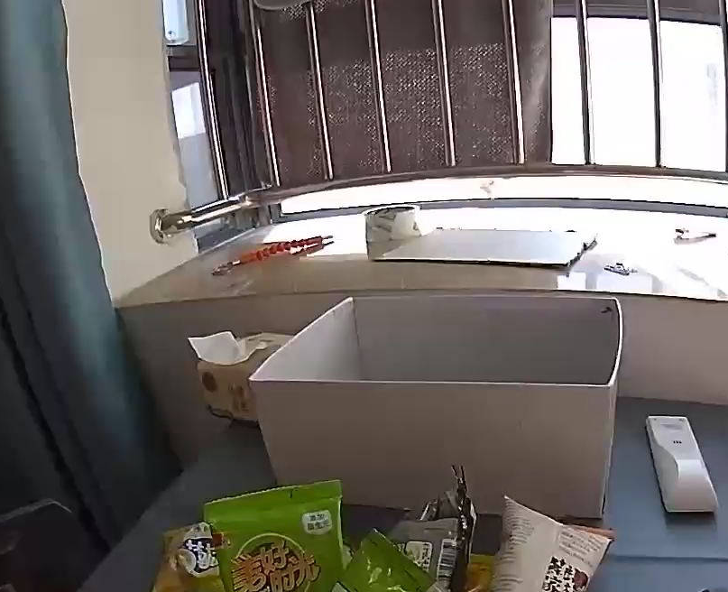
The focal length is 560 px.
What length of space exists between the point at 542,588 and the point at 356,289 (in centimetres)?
44.8

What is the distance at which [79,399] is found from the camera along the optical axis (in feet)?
2.387

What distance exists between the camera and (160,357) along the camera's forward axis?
82.2 centimetres

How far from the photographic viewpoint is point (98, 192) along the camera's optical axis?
84.6cm

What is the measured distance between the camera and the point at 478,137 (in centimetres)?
99.4

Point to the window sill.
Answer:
(639, 272)

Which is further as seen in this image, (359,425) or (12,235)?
(12,235)

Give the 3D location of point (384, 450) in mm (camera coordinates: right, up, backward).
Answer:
(15, -120, -419)

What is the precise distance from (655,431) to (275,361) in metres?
0.357

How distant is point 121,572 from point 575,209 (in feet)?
3.188

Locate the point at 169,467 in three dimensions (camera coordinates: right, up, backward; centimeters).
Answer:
(-33.4, -26.8, -86.0)

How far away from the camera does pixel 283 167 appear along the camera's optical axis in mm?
1168

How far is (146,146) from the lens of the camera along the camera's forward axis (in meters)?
0.964

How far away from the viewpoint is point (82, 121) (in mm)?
798

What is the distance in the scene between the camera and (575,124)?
0.922 m

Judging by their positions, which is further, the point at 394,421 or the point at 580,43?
the point at 580,43

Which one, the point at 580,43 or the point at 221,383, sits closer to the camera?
the point at 221,383

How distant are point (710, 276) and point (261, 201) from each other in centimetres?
89.4

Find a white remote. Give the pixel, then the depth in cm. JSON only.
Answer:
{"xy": [678, 462], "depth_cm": 38.8}
